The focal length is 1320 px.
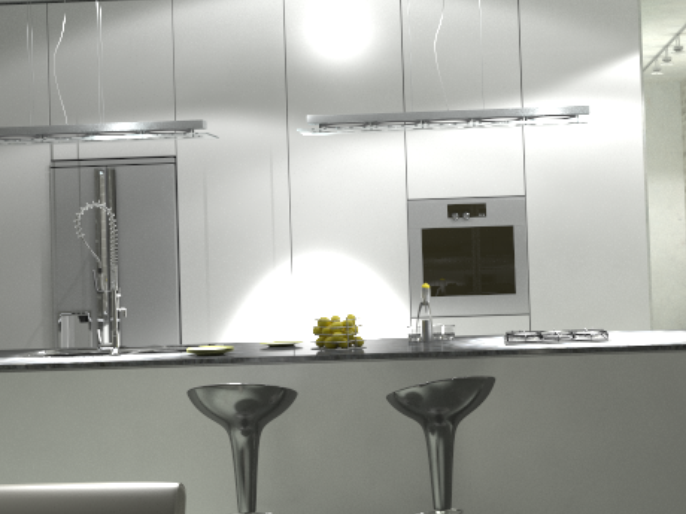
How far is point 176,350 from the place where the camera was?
6850 mm

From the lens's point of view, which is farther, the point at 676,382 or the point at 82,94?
the point at 82,94

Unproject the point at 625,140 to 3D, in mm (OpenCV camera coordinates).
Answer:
(1664, -684, 7683)

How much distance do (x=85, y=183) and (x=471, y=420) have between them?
318 cm

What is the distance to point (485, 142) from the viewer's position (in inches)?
306

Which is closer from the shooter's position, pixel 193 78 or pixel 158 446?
pixel 158 446

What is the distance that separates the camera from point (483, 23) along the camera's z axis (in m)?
7.76

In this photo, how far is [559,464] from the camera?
19.2 feet

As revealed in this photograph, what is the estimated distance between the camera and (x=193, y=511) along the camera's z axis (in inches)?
238

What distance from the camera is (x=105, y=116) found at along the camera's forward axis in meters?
8.01

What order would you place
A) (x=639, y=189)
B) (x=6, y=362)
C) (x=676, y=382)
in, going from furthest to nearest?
1. (x=639, y=189)
2. (x=6, y=362)
3. (x=676, y=382)

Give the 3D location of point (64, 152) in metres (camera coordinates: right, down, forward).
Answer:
(-1.66, -0.63, 8.04)

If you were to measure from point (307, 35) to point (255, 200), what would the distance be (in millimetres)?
1035

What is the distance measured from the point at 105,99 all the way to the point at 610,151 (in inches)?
119

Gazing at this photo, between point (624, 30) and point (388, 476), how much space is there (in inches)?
127

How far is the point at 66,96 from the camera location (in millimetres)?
8032

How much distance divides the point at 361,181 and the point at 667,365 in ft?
8.55

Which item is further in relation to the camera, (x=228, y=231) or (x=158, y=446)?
(x=228, y=231)

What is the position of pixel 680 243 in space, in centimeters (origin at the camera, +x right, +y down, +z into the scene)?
(342, -13, 1324)

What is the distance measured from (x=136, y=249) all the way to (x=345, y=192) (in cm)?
129

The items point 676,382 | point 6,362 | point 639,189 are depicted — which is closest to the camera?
point 676,382

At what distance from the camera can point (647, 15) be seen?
358 inches

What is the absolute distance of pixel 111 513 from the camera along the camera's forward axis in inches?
172
